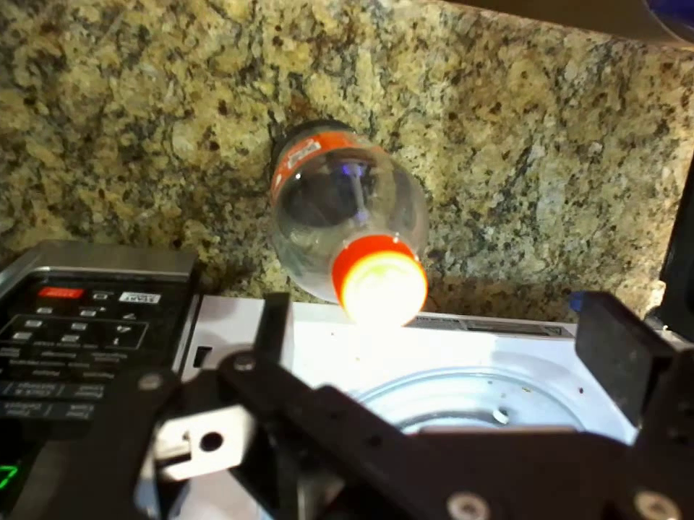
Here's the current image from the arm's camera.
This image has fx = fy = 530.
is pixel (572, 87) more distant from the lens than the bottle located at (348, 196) Yep.
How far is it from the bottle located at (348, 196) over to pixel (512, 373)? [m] 0.231 meters.
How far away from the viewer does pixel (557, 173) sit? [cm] 40.5 centimeters.
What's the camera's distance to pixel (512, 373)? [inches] 15.0 inches.
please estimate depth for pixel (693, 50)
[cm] 39.8 centimeters.
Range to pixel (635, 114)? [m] 0.398 meters.
